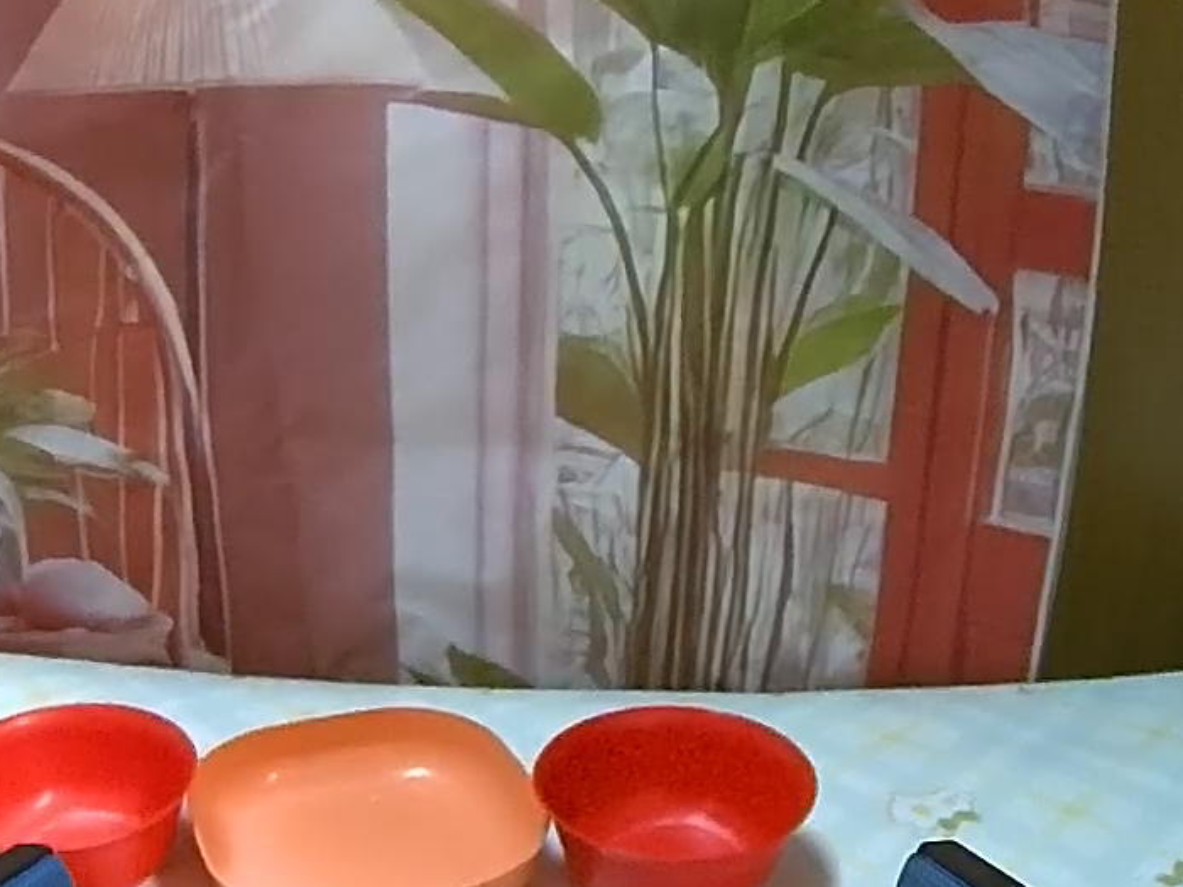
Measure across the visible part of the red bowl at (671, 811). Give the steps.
Physical size: about 11.1 cm
Opposite edges: (548, 812), (808, 812)
Size in the image = 808 - 548 = 260 px
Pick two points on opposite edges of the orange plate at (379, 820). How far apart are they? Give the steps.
Physical size: about 14.8 cm
Opposite edges: (203, 861), (529, 783)
Size in the image = sqrt((529 - 203)^2 + (861 - 783)^2) = 335 px
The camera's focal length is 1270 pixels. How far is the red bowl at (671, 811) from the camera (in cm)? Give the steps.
Distance = focal length * physical size / size in the image = 1270 * 11.1 / 260 = 54.2 cm
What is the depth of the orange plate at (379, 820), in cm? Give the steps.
Distance = focal length * physical size / size in the image = 1270 * 14.8 / 335 = 56.1 cm
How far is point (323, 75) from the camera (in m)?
0.657
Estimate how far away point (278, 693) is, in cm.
71.1
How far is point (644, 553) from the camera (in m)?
0.745
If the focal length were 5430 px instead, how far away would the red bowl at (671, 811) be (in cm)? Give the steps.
Distance = focal length * physical size / size in the image = 5430 * 11.1 / 260 = 231.8 cm
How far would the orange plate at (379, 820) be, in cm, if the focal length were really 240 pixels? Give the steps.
Distance = focal length * physical size / size in the image = 240 * 14.8 / 335 = 10.6 cm
